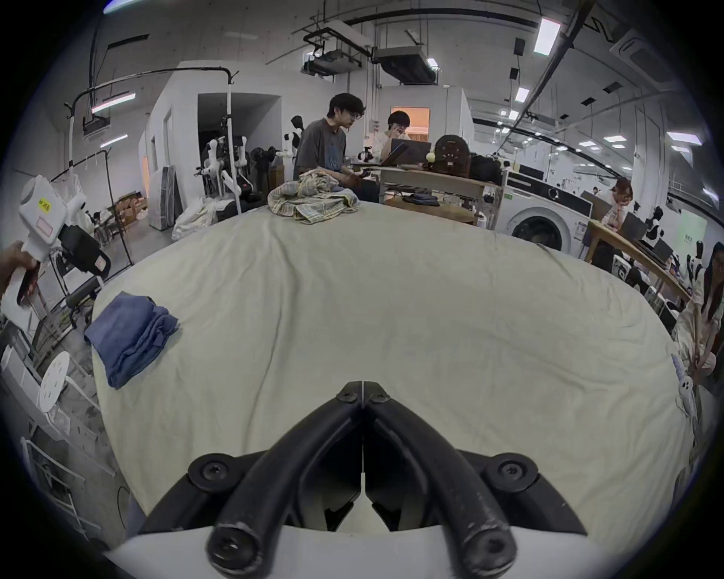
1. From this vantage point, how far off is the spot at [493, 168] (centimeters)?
about 98.7 cm
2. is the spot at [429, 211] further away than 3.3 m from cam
no
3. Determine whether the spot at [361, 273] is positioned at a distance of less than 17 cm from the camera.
no
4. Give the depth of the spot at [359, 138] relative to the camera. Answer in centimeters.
about 474.4 cm
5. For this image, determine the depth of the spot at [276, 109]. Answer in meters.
about 3.321 m
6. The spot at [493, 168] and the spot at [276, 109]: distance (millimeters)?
about 4732 mm
